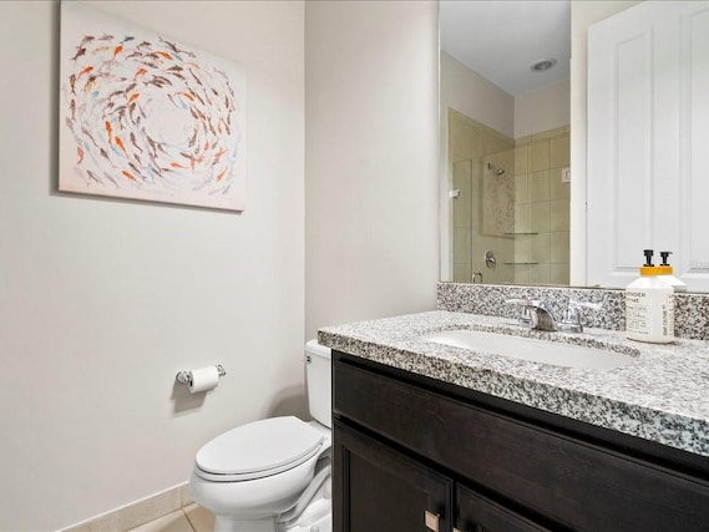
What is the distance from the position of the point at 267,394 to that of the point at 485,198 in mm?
1343

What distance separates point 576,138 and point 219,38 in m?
1.54

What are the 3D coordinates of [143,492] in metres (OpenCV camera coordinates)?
(-0.83, 0.89, 1.47)

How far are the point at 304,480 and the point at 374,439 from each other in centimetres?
56

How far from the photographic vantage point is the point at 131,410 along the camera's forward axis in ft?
4.74

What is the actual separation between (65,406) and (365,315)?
1152mm

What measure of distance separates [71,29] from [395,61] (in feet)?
3.86

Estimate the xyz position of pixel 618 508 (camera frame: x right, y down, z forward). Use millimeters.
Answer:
(321, 295, 455)

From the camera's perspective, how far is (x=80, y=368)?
4.41 feet

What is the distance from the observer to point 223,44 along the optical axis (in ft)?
5.58

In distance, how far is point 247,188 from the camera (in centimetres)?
177

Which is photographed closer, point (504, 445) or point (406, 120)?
point (504, 445)

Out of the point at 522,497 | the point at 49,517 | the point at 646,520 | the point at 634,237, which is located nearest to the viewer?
the point at 646,520

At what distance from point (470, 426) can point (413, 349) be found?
0.17 meters

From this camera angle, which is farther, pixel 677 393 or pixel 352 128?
pixel 352 128

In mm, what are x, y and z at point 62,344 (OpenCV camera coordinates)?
(-1021, 275, 1309)

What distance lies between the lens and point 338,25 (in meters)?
1.79

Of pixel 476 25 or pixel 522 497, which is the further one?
pixel 476 25

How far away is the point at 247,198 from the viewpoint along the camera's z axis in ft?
5.79

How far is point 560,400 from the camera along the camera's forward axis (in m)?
0.50

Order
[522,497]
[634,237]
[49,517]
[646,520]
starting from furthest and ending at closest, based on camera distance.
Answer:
[49,517]
[634,237]
[522,497]
[646,520]

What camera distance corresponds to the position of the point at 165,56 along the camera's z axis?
4.96ft

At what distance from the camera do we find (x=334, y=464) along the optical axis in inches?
35.4
